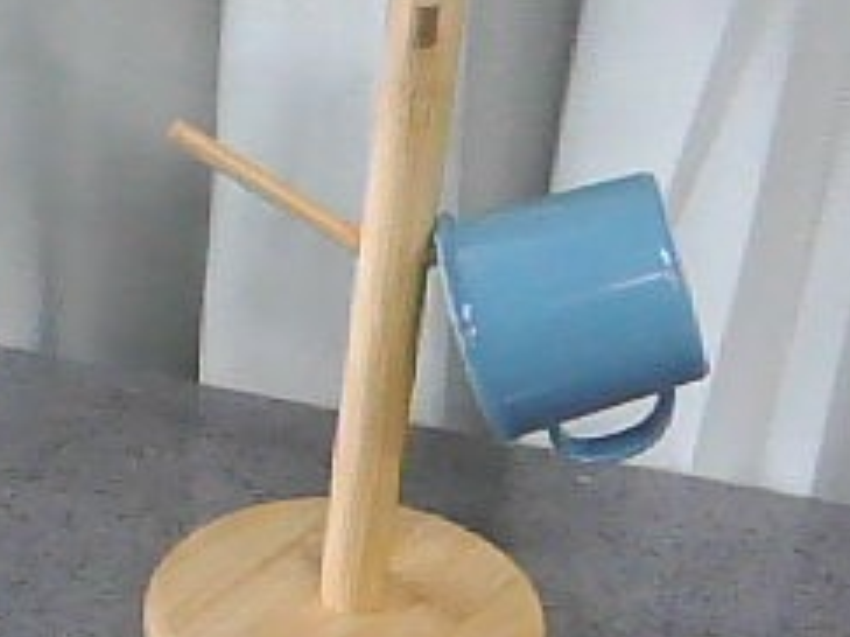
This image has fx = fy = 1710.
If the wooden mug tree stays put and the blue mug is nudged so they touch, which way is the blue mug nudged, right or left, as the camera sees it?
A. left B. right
A
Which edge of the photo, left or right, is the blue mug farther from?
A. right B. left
B
